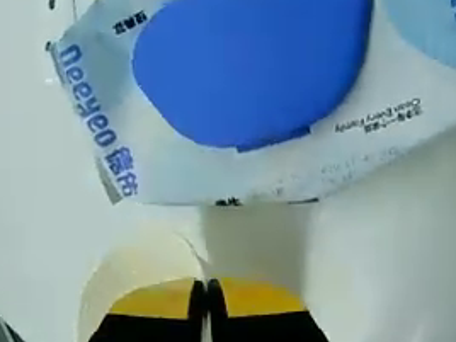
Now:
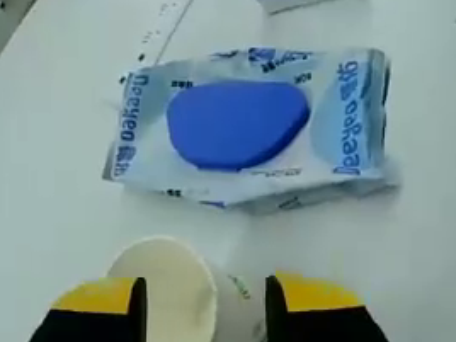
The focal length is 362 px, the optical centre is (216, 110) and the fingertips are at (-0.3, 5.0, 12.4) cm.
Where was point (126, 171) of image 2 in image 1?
[136, 185]
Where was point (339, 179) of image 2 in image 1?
out of view
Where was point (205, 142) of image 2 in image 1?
[226, 104]
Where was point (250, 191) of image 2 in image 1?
[351, 165]
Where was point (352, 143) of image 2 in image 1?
out of view
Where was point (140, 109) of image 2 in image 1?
[97, 95]
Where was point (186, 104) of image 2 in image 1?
[156, 50]
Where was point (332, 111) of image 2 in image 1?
out of view
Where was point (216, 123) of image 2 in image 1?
[226, 61]
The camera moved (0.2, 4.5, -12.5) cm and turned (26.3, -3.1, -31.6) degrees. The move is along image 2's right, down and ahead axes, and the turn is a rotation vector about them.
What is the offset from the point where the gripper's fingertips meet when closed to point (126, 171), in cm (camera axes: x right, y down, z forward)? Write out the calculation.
Match in image 1: (136, 185)
Lens distortion: small
With the camera's turn undone = (136, 185) rotated by (-26.3, 3.1, 31.6) degrees = (60, 315)
Disparity in y = 315 - 171 = 144 px
Pixels from centre = 315 - 110 = 205 px
Depth = (focal length × move down - pixels from centre × move ahead) / disparity = (362 × 4.5 - 205 × (-12.5)) / 144 = (1629 - (-2562.5)) / 144 = 4191.5 / 144 = 29.1 cm
Right of the camera ≈ -7.4 cm
Down from the camera ≈ 5.0 cm
From the fingertips = (right, down, depth) - fingertips = (-7.4, 5.0, 29.1) - (-0.3, 5.0, 12.4) = (-7.1, 0.0, 16.7) cm
Between the fingers? no
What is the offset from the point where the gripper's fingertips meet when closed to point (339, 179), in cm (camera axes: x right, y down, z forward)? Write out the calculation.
Match in image 1: out of view, so can't triangulate
Depth ≈ 19.6 cm
Right of the camera ≈ 7.1 cm
Down from the camera ≈ 3.9 cm
From the fingertips = (right, down, depth) - fingertips = (7.1, 3.9, 19.6) - (-0.3, 5.0, 12.4) = (7.4, -1.1, 7.2) cm
Between the fingers? no
